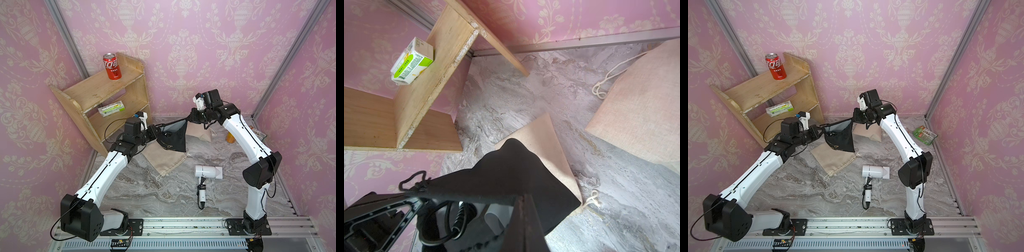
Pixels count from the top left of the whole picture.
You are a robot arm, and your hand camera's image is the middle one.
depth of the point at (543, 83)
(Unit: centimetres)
42.2 cm.

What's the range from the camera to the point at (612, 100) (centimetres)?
26.8 cm.

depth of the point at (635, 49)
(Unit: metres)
0.297 m.

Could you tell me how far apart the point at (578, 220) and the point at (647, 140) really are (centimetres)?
21.4 cm.

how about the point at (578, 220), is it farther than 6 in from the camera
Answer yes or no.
Yes.

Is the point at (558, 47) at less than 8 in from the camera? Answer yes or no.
No.

